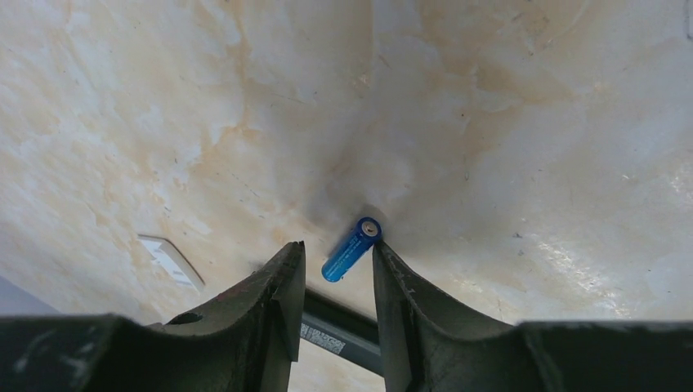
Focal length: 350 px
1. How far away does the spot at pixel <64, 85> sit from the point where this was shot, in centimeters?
15.6 cm.
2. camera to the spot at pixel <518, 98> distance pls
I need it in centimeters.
8.9 cm.
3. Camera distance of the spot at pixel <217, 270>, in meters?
0.228 m.
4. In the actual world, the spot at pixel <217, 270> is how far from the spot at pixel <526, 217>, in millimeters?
186 mm.
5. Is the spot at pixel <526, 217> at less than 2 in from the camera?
No.
